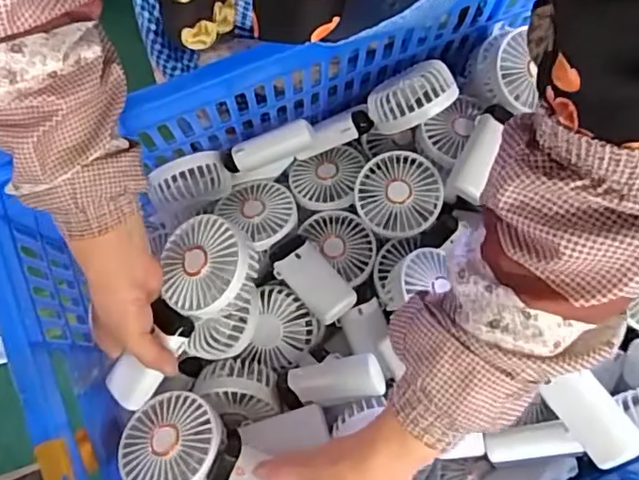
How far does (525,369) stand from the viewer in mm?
337

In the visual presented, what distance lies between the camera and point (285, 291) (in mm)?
575

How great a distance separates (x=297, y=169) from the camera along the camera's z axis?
0.653m

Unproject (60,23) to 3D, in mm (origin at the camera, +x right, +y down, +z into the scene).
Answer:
(-161, -135, 355)

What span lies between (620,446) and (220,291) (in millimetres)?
327

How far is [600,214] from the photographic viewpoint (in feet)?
0.974

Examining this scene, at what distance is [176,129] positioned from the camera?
0.540 m

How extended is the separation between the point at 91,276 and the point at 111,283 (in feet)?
0.054

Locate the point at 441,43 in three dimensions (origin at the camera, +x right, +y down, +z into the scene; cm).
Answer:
(12.5, -20.2, 59.5)

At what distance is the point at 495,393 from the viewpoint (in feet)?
1.139

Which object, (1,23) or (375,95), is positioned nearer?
(1,23)

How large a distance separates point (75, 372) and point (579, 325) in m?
0.409

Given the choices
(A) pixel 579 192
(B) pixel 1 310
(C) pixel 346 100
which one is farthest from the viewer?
(C) pixel 346 100

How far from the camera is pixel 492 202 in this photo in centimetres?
32.5

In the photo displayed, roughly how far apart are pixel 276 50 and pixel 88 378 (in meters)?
0.333

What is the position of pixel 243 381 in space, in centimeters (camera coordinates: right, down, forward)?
(-7.0, 12.9, 53.0)

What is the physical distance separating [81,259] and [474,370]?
0.291 meters

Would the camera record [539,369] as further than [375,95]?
No

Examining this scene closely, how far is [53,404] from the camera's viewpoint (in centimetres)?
45.0

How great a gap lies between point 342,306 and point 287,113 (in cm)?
20.8

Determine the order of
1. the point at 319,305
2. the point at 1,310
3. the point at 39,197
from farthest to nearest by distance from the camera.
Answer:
the point at 319,305 > the point at 1,310 > the point at 39,197

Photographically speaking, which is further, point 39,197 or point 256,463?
point 256,463

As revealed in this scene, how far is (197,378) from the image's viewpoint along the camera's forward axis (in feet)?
1.809
